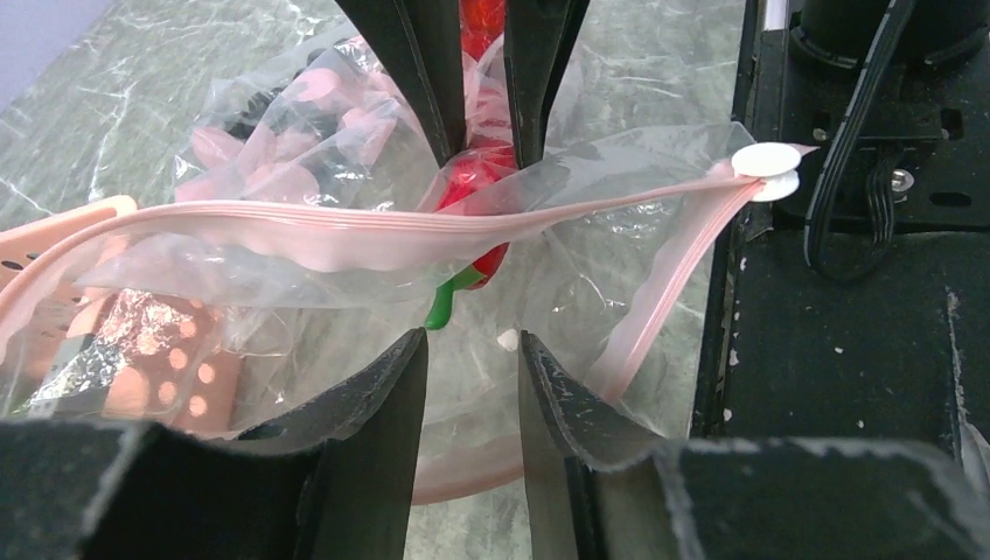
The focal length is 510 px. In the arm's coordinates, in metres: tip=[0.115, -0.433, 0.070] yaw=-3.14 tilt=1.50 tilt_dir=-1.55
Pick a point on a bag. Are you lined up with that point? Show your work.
Bag: pixel (292, 221)
Going straight down, the gripper lands at: (473, 342)
Gap right in the picture ≈ -0.018 m
Gap up in the picture ≈ -0.001 m
Picture right, in the arm's axes = (cos(yaw), sin(yaw)) = (cos(-3.14), sin(-3.14)) = (-1.000, -0.002)
Picture up, in the arm's axes = (-sin(yaw), cos(yaw)) = (0.002, -1.000)
Move = gap right × picture right + gap up × picture up = -0.018 × (-1.000, -0.002) + (-0.001) × (0.002, -1.000) = (0.018, 0.001) m
New position = tip + move = (0.115, -0.433) + (0.018, 0.001) = (0.133, -0.432) m
Distance to move = √(0.018² + 0.001²) = 0.018 m
Lined up (within 0.02 m)? 0.018 < 0.02, so yes
